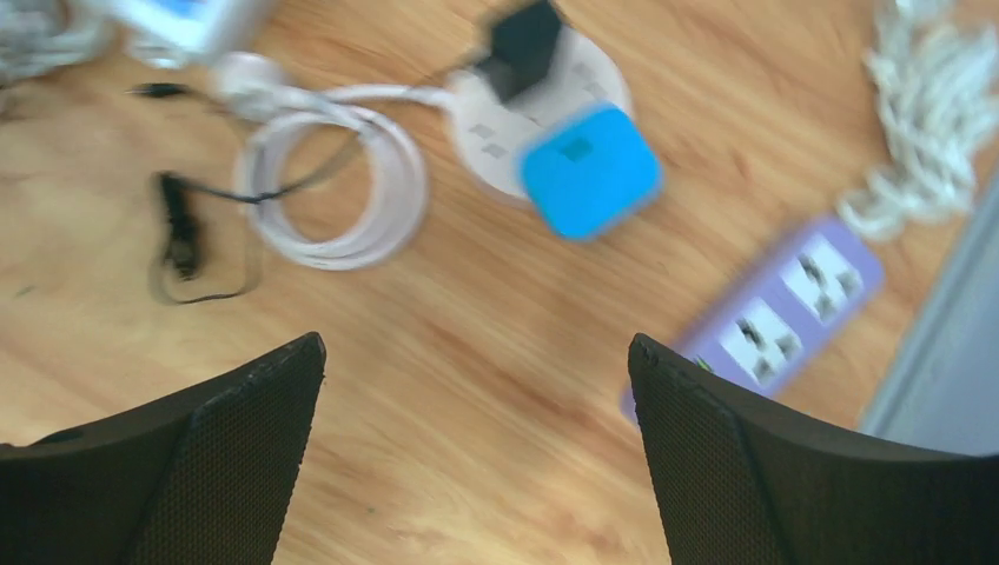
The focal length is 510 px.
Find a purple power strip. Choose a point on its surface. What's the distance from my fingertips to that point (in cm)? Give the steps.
Where the fingertips would meet: pixel (474, 346), depth ≈ 14.9 cm
Purple power strip: pixel (779, 318), depth ≈ 27.1 cm
Ahead = object depth - fingertip depth = 27.1 - 14.9 = 12.2 cm
Right of the fingertips ≈ 15.9 cm
Down from the fingertips ≈ 0.1 cm
Distance = √(ahead² + right² + down²) = √(12.2² + 15.9² + 0.1²) = 20.0 cm
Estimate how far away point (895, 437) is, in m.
0.348
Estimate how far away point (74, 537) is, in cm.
6.2
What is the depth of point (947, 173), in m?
0.274
